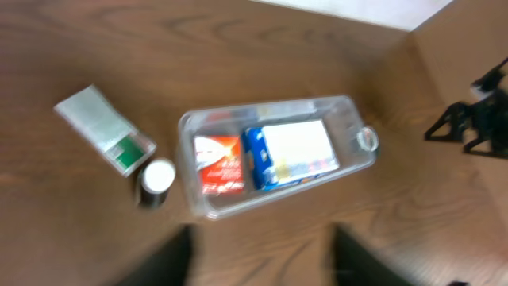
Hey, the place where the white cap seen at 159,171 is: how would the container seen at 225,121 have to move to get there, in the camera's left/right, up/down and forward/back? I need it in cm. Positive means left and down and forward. [+5.3, +6.0, -11.6]
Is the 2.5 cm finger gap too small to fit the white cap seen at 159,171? yep
